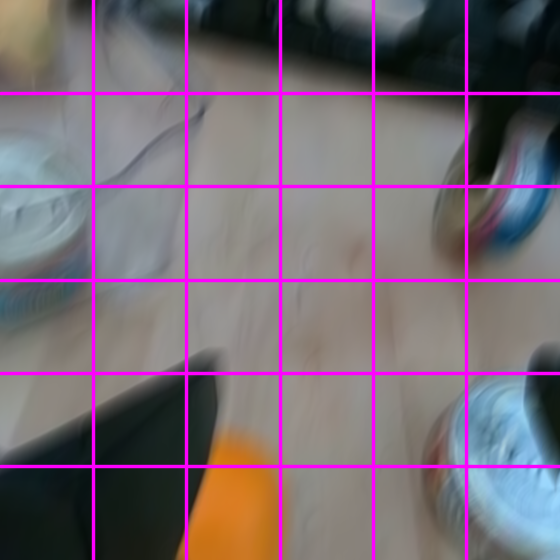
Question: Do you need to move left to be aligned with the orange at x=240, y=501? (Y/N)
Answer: Y.

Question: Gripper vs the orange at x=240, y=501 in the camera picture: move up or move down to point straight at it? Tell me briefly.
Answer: Looks like down.

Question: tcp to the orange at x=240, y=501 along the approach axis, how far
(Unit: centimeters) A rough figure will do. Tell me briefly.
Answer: Approx. 3 cm.

